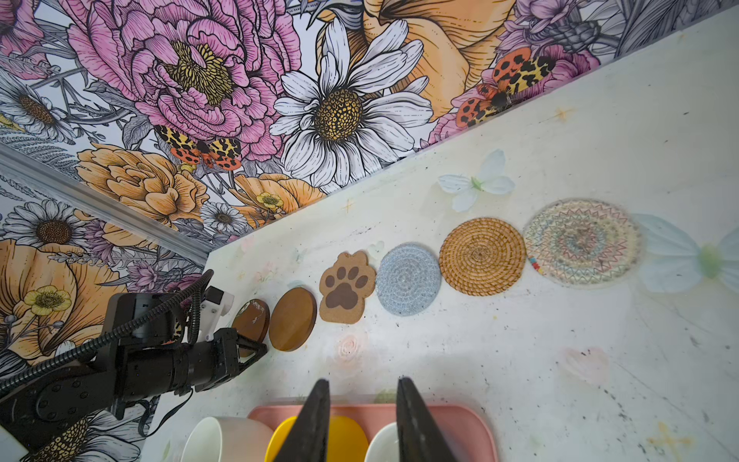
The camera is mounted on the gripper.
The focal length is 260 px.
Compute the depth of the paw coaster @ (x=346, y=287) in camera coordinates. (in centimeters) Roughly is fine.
44 cm
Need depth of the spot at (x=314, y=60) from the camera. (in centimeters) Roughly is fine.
40 cm
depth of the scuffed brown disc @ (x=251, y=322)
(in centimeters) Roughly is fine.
53 cm
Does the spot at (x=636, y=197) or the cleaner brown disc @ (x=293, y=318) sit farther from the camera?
the cleaner brown disc @ (x=293, y=318)
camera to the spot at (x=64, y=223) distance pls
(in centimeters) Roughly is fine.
60 cm
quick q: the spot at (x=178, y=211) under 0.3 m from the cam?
no
